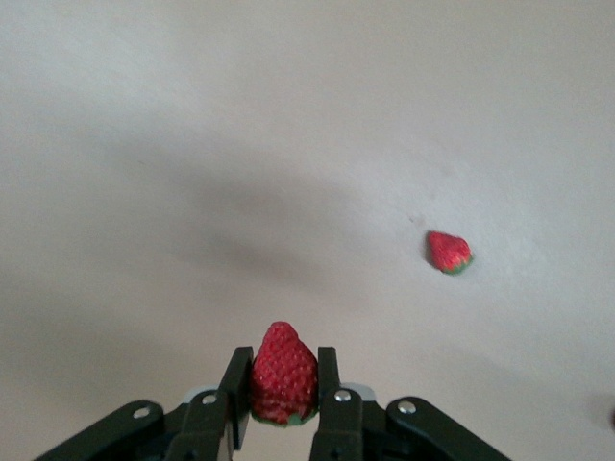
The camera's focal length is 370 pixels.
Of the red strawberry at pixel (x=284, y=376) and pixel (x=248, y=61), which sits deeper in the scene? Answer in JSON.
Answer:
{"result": "pixel (x=248, y=61)"}
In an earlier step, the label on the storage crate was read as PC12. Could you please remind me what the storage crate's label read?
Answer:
PC12
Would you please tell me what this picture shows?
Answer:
A black gripper holds a red strawberry between its fingers, while another strawberry lies on a pale surface.
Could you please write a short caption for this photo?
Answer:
One strawberry in the gripper, another on the surface.
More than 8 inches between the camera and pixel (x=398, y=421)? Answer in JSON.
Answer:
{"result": false}
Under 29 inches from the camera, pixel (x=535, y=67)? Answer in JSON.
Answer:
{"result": true}
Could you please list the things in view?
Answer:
Two strawberries, black gripper, pale surface
